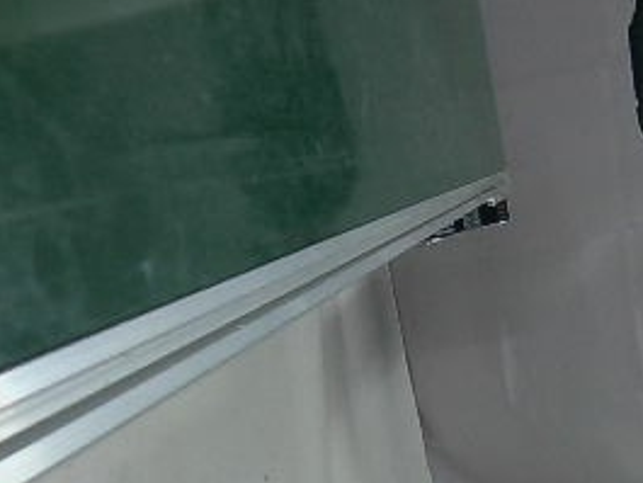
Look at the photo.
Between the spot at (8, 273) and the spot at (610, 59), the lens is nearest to the spot at (8, 273).
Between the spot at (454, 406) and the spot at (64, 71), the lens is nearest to the spot at (64, 71).
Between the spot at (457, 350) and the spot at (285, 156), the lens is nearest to the spot at (285, 156).
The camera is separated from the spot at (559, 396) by 1.44 m.
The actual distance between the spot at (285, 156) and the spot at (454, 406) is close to 1.14 m.
